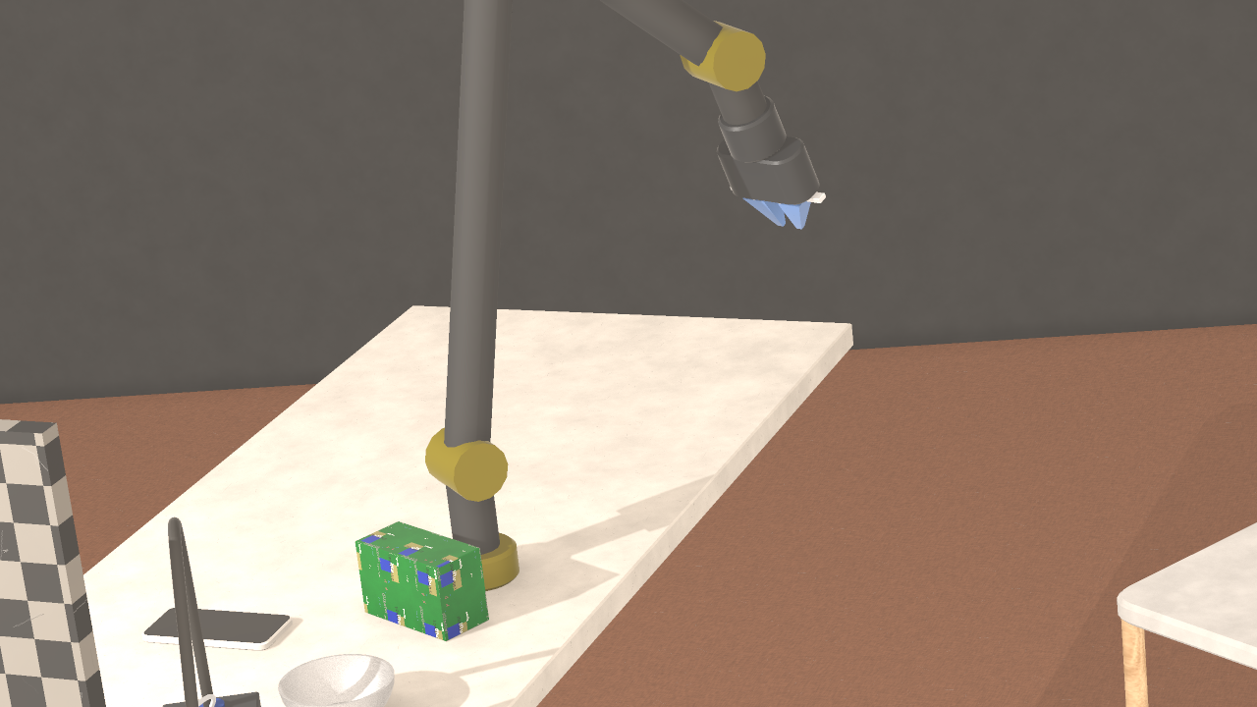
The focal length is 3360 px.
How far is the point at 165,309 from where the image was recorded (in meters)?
6.522

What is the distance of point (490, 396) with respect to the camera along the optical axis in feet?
10.987

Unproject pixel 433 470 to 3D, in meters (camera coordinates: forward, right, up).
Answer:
(3.380, -0.196, -0.118)

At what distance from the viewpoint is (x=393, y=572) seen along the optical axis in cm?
331.1

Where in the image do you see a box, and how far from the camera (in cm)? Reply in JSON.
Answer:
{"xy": [422, 580], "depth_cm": 327.9}

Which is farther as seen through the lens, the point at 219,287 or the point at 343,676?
the point at 219,287

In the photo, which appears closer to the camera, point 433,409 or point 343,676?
point 343,676

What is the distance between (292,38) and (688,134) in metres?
0.764

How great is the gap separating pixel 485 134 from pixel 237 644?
560mm

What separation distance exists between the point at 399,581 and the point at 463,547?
7.3 cm

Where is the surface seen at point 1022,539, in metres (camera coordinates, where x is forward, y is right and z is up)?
(5.524, 0.647, -0.306)

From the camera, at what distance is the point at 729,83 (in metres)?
3.342

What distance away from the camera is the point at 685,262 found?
639.2cm

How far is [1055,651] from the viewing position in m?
5.125

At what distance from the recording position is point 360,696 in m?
3.171

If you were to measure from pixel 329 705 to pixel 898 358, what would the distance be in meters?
3.379

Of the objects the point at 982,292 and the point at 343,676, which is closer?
the point at 343,676

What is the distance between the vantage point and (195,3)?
629.5cm
